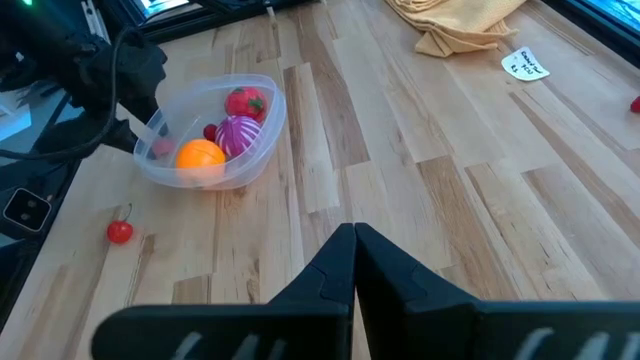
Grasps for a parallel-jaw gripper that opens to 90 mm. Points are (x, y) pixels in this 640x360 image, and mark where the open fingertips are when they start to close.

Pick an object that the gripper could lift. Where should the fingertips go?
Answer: [[106, 251], [138, 218]]

